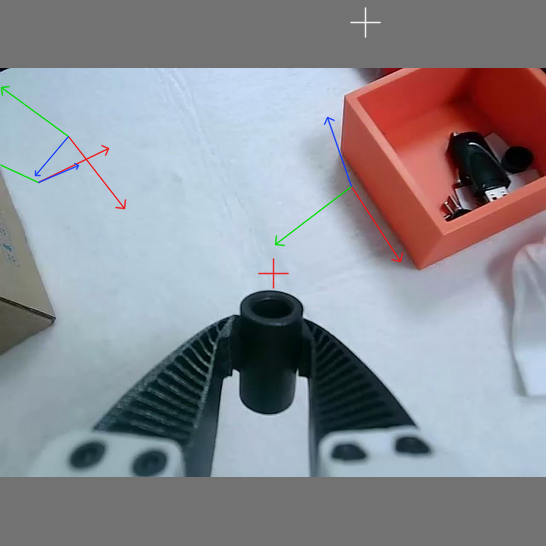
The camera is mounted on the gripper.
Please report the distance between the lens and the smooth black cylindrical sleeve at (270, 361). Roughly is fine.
~5 inches

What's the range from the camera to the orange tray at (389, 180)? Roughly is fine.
~9 inches

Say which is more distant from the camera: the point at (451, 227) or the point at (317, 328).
The point at (451, 227)

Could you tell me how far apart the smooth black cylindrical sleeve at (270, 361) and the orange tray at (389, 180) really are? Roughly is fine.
~6 inches

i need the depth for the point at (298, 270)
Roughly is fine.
~10 inches

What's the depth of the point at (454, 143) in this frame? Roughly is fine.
~10 inches

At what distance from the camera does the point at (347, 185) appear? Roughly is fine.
~10 inches

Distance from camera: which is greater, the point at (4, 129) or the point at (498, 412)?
The point at (4, 129)

